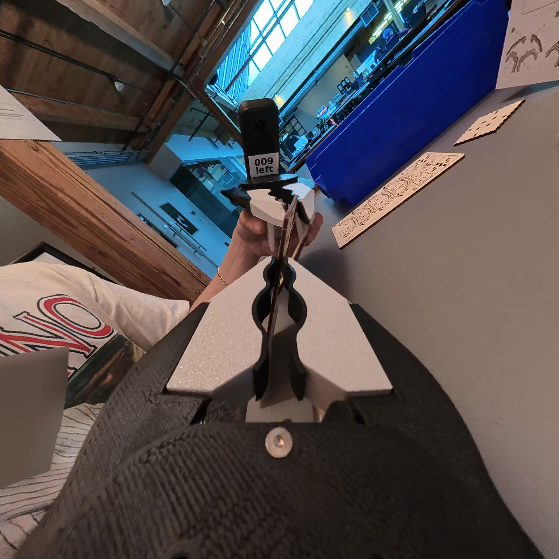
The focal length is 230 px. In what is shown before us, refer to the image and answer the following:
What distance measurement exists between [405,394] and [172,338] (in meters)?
0.072

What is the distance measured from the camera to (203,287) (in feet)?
3.203

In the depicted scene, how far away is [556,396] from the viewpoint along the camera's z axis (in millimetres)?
90

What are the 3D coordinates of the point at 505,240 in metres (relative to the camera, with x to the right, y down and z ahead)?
(0.146, -0.025, 0.152)

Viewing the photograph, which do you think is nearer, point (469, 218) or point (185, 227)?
point (469, 218)

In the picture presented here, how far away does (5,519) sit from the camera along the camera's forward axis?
0.186 metres

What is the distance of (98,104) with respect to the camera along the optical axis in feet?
11.734

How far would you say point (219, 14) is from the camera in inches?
151.45

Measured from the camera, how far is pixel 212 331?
82 millimetres

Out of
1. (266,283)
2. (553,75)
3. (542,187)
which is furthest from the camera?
(553,75)

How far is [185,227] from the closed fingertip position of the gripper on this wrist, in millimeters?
5129

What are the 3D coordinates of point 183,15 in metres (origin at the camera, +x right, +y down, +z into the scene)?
(-1.445, -3.989, 3.545)

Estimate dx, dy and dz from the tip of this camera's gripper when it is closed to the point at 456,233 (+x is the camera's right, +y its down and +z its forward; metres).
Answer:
(0.141, -0.022, 0.034)

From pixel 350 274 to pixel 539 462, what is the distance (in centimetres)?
18.8

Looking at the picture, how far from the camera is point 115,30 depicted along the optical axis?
105.03 inches

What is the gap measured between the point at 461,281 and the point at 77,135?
515.3cm

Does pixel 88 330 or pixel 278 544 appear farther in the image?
pixel 88 330

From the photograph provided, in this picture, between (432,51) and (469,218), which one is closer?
(469,218)

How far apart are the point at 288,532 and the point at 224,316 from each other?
6.1cm

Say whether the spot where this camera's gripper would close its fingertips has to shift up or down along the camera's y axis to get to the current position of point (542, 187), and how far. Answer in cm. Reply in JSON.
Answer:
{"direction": "up", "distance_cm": 4.8}

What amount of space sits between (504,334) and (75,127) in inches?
200.39

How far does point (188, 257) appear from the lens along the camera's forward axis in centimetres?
434.8

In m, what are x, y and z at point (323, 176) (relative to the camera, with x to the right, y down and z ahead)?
(0.069, -0.163, 0.370)

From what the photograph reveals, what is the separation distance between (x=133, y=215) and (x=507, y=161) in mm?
1062

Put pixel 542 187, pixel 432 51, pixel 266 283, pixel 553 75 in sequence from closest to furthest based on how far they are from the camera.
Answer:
pixel 266 283 → pixel 542 187 → pixel 553 75 → pixel 432 51

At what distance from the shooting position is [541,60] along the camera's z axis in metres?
0.231

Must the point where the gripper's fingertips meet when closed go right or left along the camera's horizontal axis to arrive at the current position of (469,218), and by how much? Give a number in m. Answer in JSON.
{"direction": "right", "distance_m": 0.152}
